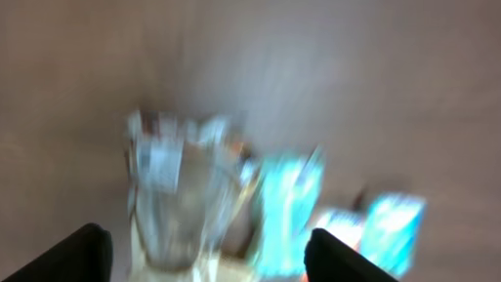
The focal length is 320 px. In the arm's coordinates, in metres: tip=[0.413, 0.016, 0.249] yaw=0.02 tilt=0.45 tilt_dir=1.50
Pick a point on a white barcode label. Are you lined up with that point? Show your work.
White barcode label: at (158, 152)
Spot straight below the gripper: (195, 163)
Gap right in the picture ≈ -0.037 m
Gap up in the picture ≈ 0.010 m
Picture right, in the arm's axes = (cos(yaw), sin(yaw)) = (cos(0.02), sin(0.02)) = (1.000, 0.020)
Picture up, in the arm's axes = (-sin(yaw), cos(yaw)) = (-0.020, 1.000)
Move = gap right × picture right + gap up × picture up = -0.037 × (1.000, 0.020) + 0.010 × (-0.020, 1.000) = (-0.037, 0.009) m
New position = tip + move = (0.413, 0.016) + (-0.037, 0.009) = (0.376, 0.025) m
Length of the move = √((-0.037)² + 0.009²) = 0.038 m
Lined up (within 0.02 m)? 0.038 ≥ 0.02, so no
